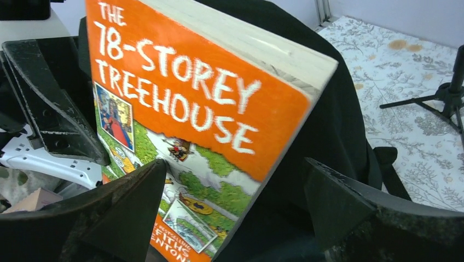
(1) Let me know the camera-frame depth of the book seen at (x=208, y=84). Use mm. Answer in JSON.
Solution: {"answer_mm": 105}
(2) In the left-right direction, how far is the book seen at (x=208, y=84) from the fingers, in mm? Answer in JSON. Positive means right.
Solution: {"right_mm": -11}
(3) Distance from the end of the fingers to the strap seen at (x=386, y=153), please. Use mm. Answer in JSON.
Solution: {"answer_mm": 285}
